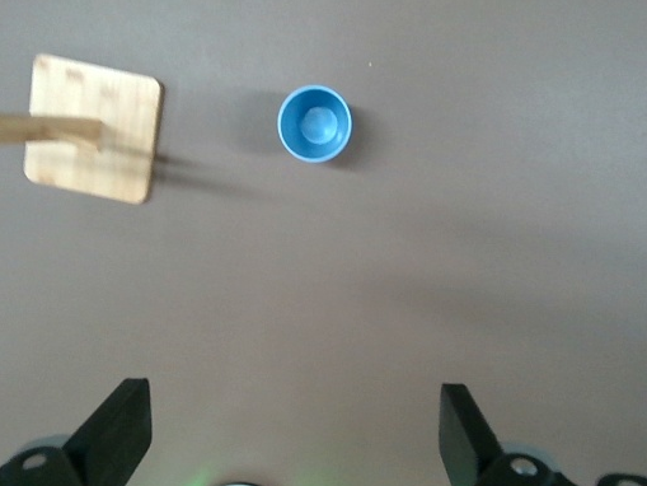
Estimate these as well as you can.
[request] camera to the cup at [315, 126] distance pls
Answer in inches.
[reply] 24.2
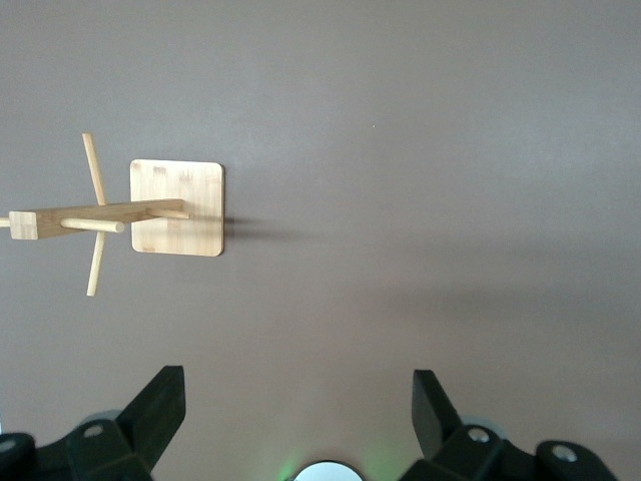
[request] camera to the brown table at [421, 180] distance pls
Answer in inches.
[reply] 25.6
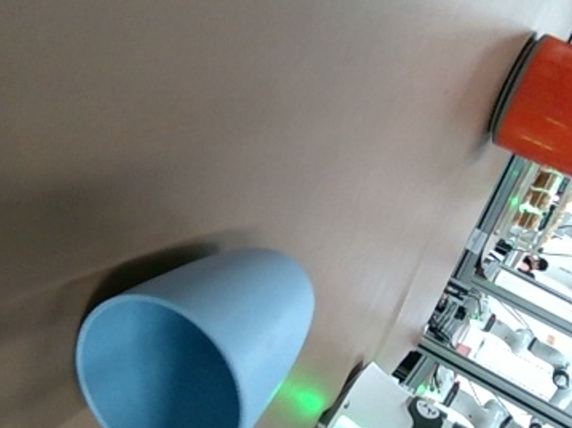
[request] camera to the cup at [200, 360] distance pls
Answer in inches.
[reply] 11.3
